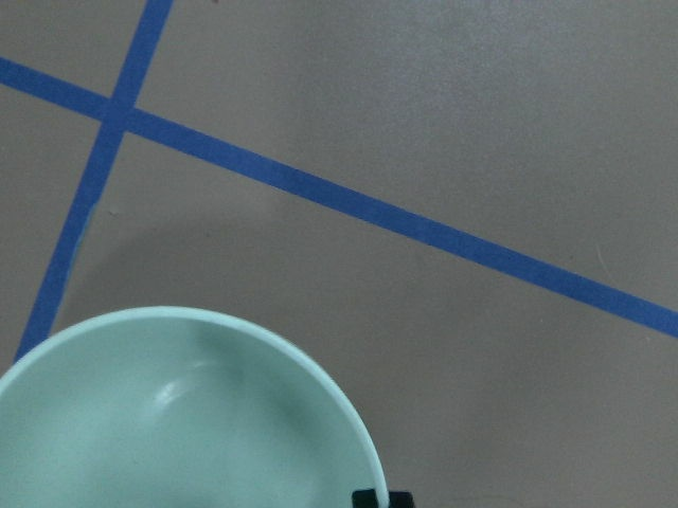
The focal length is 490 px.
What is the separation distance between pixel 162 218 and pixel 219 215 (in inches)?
0.91

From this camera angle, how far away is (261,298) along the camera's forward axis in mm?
200

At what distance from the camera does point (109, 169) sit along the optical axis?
19.7 cm

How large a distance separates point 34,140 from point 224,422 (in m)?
0.14

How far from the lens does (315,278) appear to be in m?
0.20

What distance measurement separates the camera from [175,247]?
7.82 inches

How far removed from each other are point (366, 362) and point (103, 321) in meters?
0.10

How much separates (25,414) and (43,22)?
0.15m

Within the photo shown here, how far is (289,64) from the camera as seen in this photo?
0.20 meters

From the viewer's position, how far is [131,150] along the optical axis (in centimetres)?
19.7

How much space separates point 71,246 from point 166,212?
4.1 centimetres

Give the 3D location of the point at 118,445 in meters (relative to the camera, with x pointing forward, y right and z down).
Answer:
(0.187, -0.085, 0.074)

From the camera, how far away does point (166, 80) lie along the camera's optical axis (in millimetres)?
196

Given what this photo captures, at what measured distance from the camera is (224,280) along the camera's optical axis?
0.654 ft

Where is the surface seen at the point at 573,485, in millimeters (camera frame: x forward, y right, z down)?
(205, 99, 98)

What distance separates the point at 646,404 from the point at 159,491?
20.2 cm

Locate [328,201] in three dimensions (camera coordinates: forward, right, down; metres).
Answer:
(0.199, -0.004, -0.021)

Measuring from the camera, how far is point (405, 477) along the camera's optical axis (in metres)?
0.20
